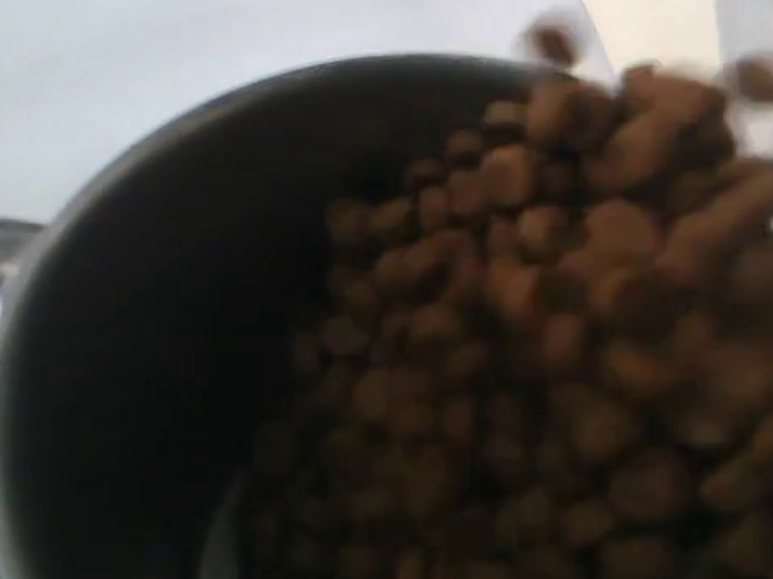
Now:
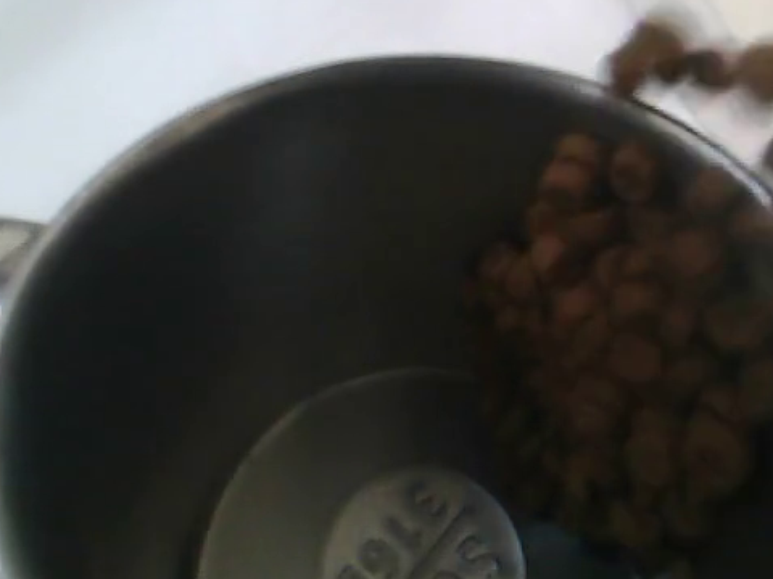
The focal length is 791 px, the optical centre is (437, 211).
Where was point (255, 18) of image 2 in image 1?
out of view
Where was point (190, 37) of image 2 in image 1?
out of view
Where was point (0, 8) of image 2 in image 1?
out of view
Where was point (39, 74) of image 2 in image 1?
out of view
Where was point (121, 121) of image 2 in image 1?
out of view
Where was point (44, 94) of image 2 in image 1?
out of view
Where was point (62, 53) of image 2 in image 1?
out of view
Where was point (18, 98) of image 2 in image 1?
out of view
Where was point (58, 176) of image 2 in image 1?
out of view
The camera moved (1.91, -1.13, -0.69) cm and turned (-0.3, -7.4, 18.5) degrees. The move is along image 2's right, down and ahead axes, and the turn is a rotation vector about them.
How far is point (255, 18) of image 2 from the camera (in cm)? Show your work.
Match in image 1: out of view, so can't triangulate
Depth ≈ 50.5 cm
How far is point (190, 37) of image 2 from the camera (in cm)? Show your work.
Match in image 1: out of view, so can't triangulate
Depth ≈ 50.2 cm
